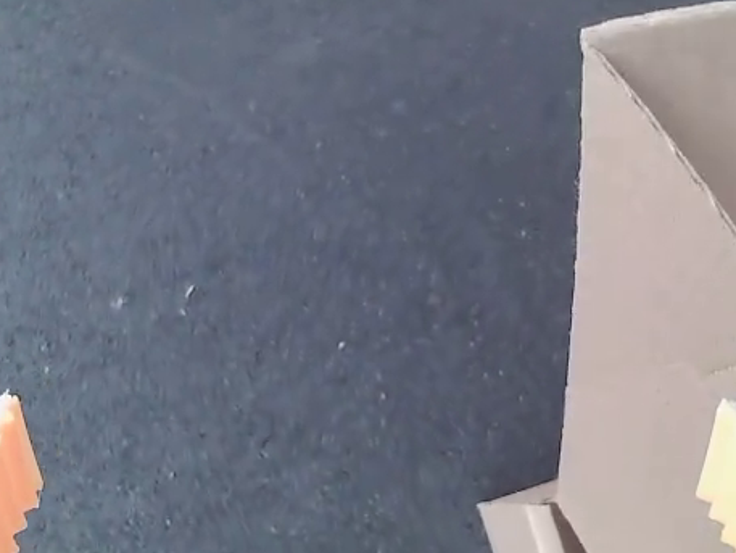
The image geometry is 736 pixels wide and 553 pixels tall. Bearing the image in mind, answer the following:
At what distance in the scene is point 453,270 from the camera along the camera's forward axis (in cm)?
31.0

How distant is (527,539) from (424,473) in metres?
0.08

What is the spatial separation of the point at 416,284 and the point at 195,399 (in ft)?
0.28

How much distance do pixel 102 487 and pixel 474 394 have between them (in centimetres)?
13.2

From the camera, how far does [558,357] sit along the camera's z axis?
11.94 inches

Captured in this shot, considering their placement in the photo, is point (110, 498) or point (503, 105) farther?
point (503, 105)

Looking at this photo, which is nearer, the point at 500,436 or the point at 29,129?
the point at 500,436

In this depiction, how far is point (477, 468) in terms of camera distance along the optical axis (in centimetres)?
29.3

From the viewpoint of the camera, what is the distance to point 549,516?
20.3 cm

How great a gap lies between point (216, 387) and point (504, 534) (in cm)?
10.9

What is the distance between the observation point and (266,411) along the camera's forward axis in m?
0.29

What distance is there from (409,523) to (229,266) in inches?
4.23

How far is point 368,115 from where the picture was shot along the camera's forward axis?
323 millimetres

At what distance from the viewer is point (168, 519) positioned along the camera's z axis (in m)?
0.28

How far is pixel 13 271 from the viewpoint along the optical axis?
11.95 inches

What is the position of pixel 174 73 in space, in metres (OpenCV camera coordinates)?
(-0.074, -0.077, 0.325)

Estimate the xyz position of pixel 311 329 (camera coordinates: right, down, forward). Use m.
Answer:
(-0.019, 0.018, 0.302)

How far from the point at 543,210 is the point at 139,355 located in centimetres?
15.2

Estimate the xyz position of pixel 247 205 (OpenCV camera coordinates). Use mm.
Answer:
(-43, -25, 313)

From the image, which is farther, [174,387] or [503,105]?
[503,105]

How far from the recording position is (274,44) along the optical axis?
329 millimetres
